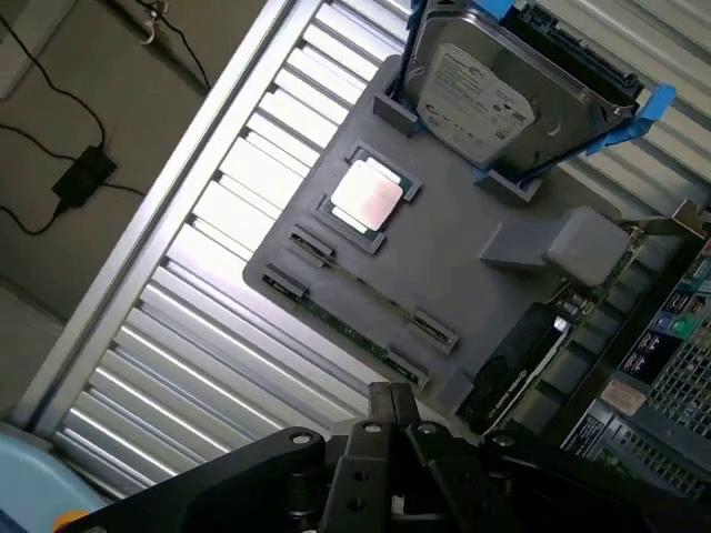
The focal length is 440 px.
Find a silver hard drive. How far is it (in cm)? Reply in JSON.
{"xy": [500, 93], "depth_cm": 21.7}
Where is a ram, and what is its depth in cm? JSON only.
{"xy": [338, 320], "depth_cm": 33.6}
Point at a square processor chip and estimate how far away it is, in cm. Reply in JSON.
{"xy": [366, 198], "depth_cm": 31.6}
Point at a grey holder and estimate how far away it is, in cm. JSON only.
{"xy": [444, 260], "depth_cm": 33.1}
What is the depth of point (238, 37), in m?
1.160
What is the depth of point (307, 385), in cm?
34.7
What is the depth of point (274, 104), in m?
0.337
